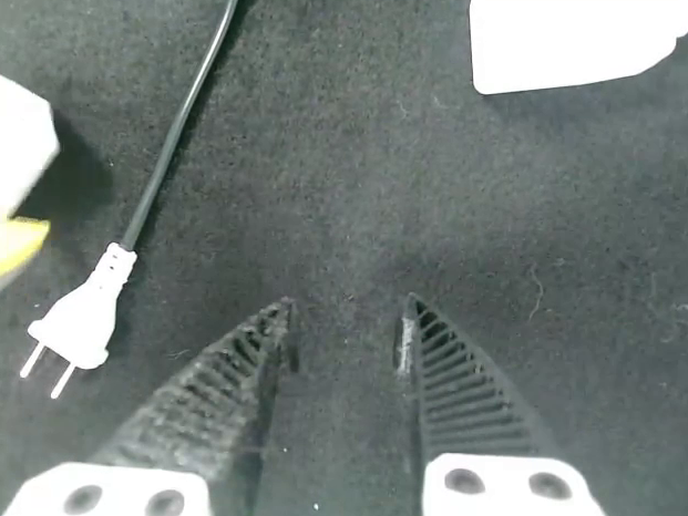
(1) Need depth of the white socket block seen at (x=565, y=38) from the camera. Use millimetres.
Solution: 141 mm, roughly.
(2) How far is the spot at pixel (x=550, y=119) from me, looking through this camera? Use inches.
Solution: The camera is 5.8 in from the spot at pixel (x=550, y=119).
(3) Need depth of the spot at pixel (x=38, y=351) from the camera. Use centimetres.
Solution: It's about 16.8 cm away.
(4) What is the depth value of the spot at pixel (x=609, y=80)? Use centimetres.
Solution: The spot at pixel (x=609, y=80) sits about 14.6 cm away.
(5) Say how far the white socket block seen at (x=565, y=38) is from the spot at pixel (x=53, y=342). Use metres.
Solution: Best guess: 0.177 m.
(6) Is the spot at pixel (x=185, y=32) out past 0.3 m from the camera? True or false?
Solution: False
